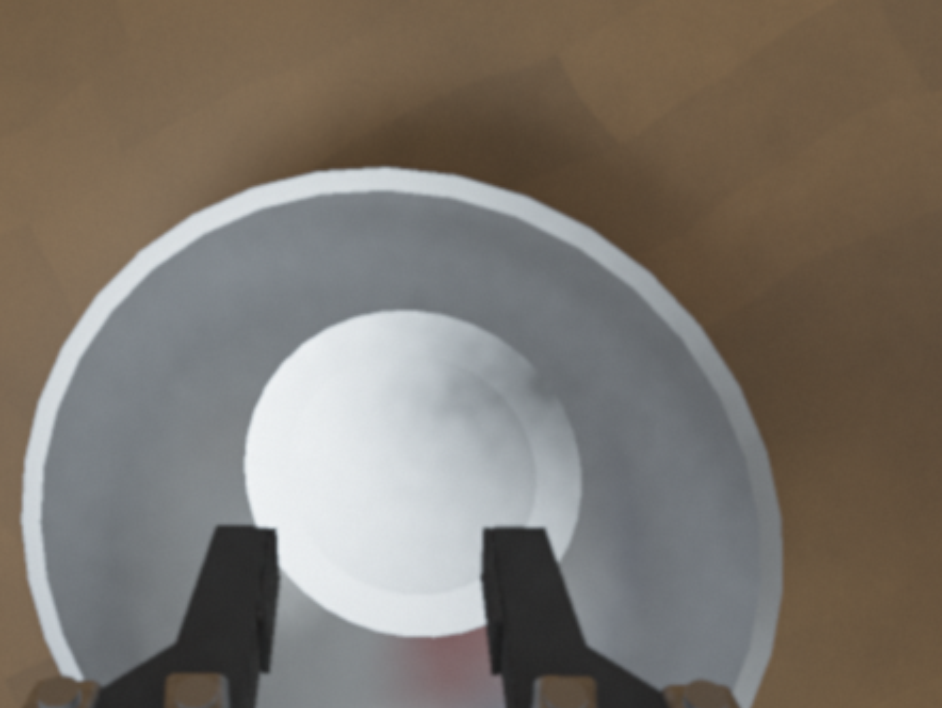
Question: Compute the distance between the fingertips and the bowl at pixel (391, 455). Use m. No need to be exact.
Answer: It measures 0.05 m.

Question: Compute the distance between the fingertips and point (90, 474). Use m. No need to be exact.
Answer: It measures 0.06 m.

